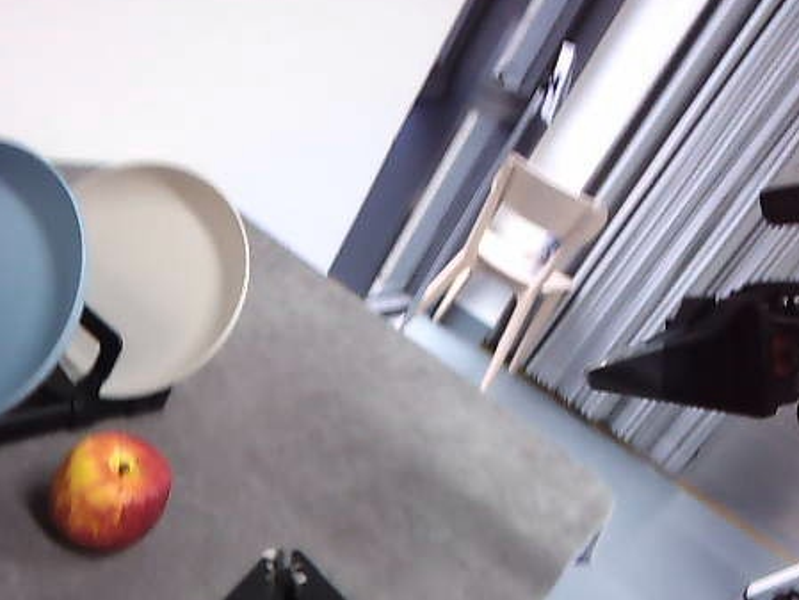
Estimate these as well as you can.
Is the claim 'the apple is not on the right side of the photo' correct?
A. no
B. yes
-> B
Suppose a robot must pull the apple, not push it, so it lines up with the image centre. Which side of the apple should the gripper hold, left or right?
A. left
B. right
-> B
